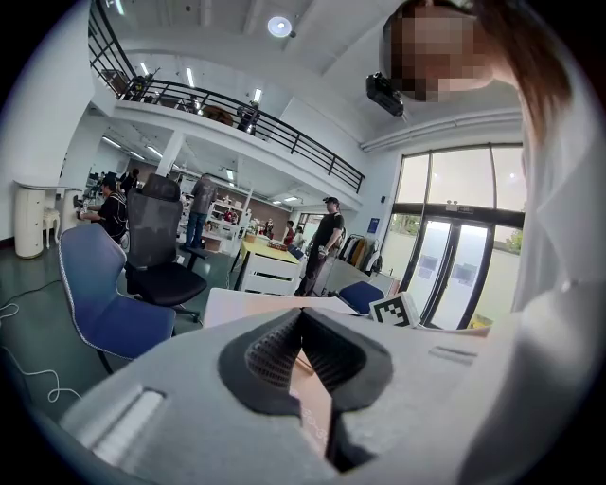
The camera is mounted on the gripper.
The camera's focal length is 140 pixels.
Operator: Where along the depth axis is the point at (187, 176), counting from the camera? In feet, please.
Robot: 8.7 ft
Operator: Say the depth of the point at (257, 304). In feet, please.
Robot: 1.7 ft
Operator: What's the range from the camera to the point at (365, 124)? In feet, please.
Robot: 13.5 ft
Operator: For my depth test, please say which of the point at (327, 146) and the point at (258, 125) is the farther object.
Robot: the point at (327, 146)
